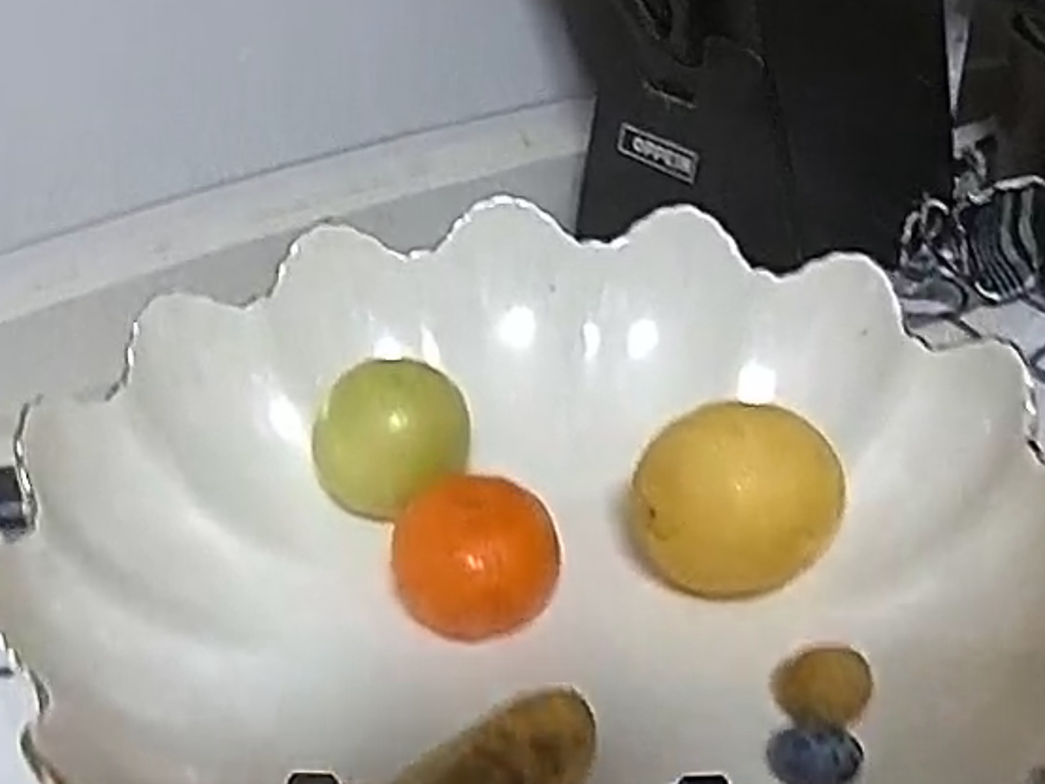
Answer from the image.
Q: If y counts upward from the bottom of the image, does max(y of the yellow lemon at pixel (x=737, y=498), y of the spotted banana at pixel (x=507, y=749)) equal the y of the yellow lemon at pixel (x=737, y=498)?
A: yes
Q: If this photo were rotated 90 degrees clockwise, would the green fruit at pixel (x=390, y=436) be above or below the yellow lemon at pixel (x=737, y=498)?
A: above
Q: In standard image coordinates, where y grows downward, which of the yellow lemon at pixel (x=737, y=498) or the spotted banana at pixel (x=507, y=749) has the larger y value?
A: the spotted banana
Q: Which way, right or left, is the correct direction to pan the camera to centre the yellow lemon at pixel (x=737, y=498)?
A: right
